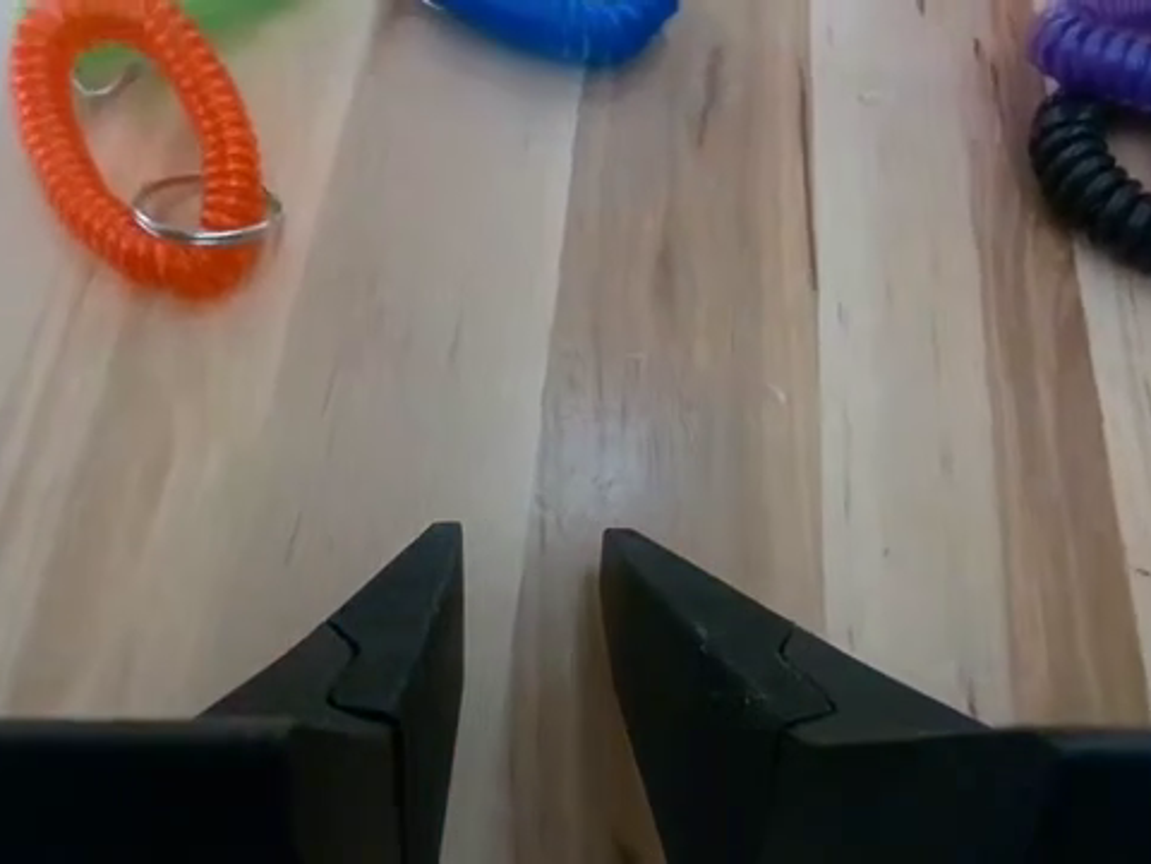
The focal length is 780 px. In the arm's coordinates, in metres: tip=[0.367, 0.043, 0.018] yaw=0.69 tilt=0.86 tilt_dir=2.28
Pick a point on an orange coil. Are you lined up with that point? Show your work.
Orange coil: pixel (166, 272)
Where the gripper would land, going straight down: (531, 588)
Error right in the picture ≈ -0.060 m
Error up in the picture ≈ 0.051 m
Picture right, in the arm's axes = (cos(yaw), sin(yaw)) = (cos(0.69), sin(0.69)) = (0.771, 0.637)
Picture up, in the arm's axes = (-sin(yaw), cos(yaw)) = (-0.637, 0.771)
Move = error right * picture right + error up * picture up = -0.060 * (0.771, 0.637) + 0.051 * (-0.637, 0.771) = (-0.079, 0.001) m
Goal = tip + move = (0.367, 0.043) + (-0.079, 0.001) = (0.288, 0.044) m
Length of the move = sqrt((-0.079)^2 + 0.001^2) = 0.079 m
Lined up (within 0.02 m)? 0.079 >= 0.02, so no
